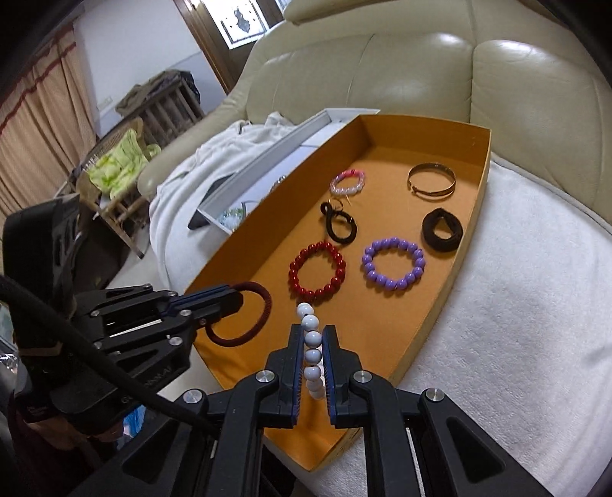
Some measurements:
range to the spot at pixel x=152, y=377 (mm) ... 85
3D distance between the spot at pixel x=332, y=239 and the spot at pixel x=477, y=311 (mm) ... 156
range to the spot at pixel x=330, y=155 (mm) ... 290
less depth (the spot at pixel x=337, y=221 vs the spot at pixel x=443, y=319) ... spot at pixel x=443, y=319
